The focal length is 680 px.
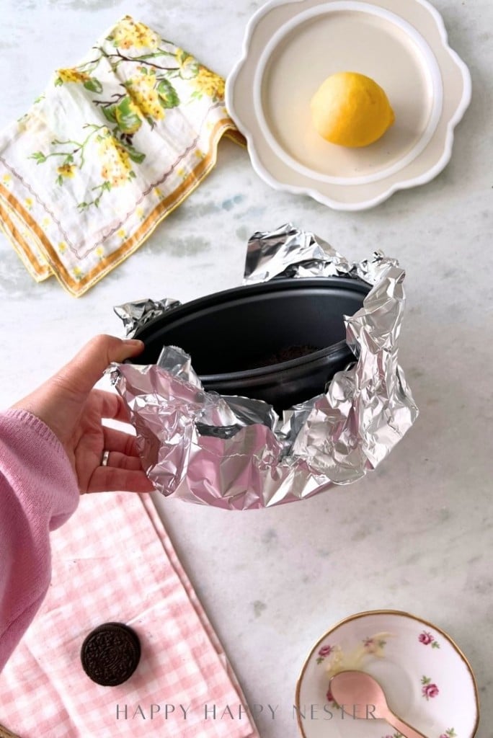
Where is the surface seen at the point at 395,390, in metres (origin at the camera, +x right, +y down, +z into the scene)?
(0.13, 0.02, 0.59)

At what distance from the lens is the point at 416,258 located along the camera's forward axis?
77 cm

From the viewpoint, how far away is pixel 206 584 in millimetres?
736

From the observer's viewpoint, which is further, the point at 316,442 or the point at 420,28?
the point at 420,28

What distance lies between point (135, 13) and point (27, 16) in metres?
0.14

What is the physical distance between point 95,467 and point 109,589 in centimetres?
14

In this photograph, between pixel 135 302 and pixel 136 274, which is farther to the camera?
pixel 136 274

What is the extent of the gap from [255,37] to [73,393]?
1.62 ft

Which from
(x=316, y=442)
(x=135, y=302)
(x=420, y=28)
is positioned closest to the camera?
(x=316, y=442)

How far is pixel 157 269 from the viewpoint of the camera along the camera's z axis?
2.64ft

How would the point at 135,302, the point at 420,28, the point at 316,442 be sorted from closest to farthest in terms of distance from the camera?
the point at 316,442 → the point at 135,302 → the point at 420,28

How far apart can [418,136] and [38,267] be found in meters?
0.47

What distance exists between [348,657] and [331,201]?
0.49 m

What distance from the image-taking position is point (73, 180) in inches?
32.2

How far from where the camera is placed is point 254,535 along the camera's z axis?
0.74m

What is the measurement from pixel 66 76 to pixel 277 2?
0.27 metres

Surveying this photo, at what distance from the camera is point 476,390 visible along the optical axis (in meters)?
0.74

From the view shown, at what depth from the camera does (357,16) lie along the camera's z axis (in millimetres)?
814

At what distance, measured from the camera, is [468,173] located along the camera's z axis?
788 millimetres

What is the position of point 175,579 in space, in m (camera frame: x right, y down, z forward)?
(-0.08, 0.23, 0.73)

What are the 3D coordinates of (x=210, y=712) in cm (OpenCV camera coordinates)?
(-4, 35, 70)

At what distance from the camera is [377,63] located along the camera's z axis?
0.81m

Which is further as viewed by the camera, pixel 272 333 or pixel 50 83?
pixel 50 83
